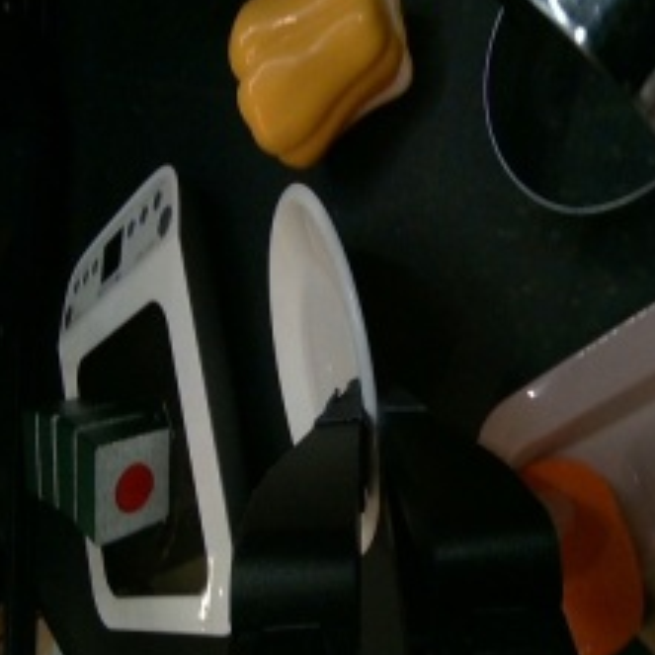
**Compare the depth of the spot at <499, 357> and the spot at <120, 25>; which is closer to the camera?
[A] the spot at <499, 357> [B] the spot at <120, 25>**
[A] the spot at <499, 357>

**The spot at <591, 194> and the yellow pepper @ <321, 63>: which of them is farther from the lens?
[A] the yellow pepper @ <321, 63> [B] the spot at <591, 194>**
[A] the yellow pepper @ <321, 63>

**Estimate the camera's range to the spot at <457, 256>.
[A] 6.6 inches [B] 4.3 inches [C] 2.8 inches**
[A] 6.6 inches

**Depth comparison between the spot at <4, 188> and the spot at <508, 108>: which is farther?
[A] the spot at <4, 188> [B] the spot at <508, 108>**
[A] the spot at <4, 188>

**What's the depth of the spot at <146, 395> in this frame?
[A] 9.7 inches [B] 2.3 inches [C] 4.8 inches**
[A] 9.7 inches

